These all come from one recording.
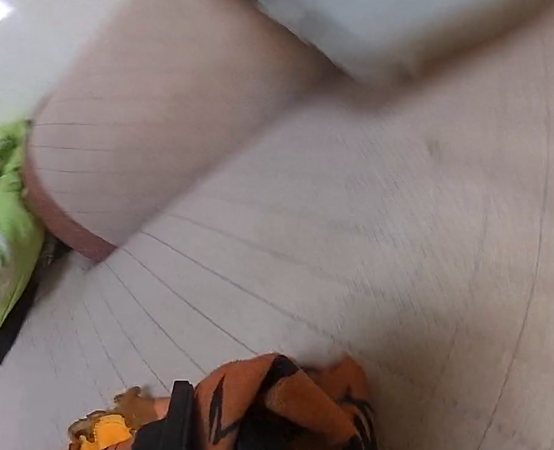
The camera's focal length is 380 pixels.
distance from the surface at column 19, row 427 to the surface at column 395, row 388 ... 56.0 cm
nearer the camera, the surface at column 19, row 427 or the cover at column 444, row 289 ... the cover at column 444, row 289
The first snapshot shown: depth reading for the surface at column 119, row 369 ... 32.5 cm
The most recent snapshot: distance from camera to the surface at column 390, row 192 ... 24.0 cm
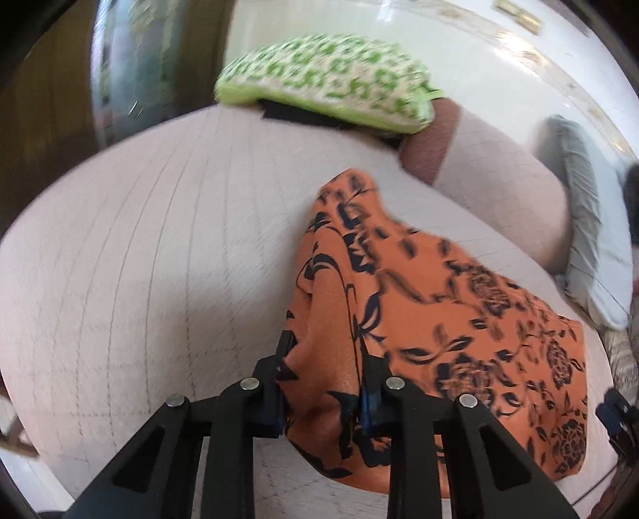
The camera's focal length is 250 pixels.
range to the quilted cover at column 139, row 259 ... 17.8 cm
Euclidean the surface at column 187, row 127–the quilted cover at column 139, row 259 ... 38.4 cm
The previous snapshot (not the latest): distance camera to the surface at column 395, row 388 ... 16.9 cm
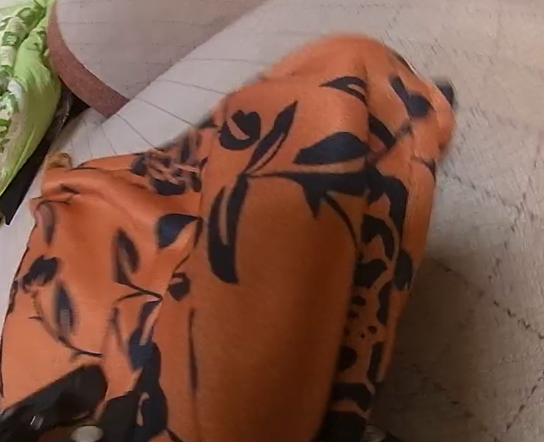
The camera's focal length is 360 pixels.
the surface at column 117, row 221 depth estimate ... 15.2 cm
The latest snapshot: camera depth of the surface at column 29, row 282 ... 15.5 cm
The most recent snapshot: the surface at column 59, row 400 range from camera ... 10.4 cm
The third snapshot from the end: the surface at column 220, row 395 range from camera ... 9.5 cm
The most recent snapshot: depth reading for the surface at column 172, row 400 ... 6.0 cm
